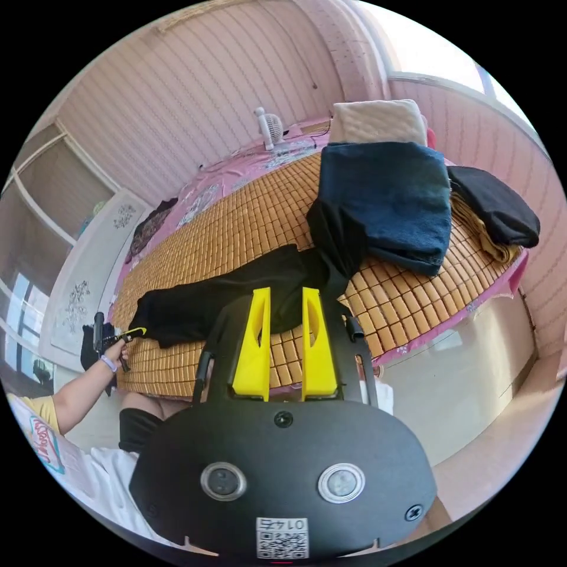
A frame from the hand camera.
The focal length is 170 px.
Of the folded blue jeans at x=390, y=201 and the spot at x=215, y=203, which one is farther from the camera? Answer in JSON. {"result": "spot at x=215, y=203"}
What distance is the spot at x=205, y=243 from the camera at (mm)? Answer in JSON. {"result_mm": 594}
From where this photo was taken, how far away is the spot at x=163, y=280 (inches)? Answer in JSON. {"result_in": 24.1}
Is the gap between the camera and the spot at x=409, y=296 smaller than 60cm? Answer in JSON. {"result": true}
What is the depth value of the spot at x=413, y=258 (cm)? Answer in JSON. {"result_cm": 24.6}
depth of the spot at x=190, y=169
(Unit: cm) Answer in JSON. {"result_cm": 135.4}
